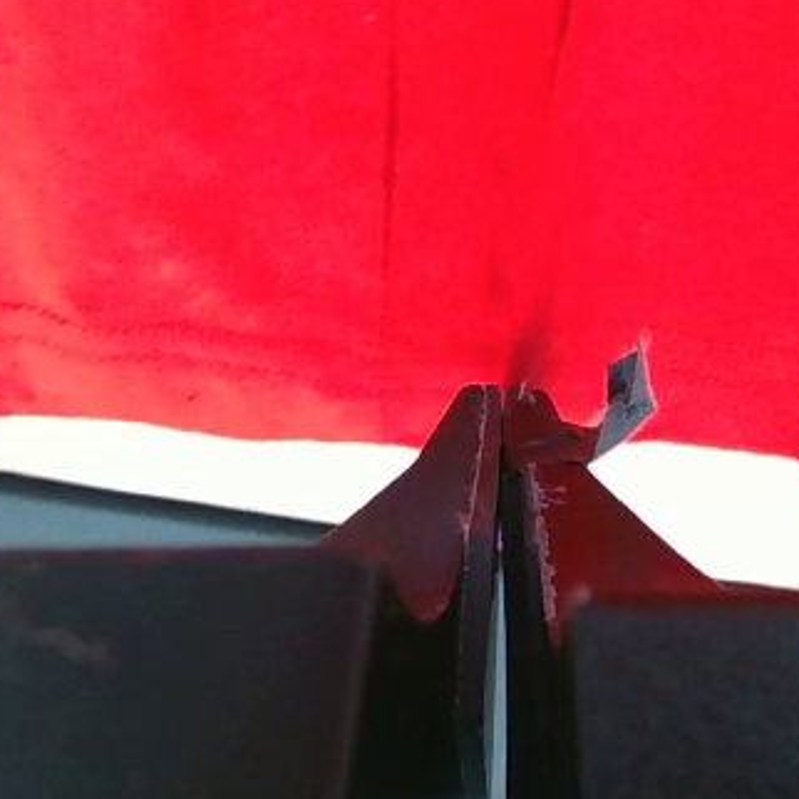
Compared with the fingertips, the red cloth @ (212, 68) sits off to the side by 4 centimeters to the left.
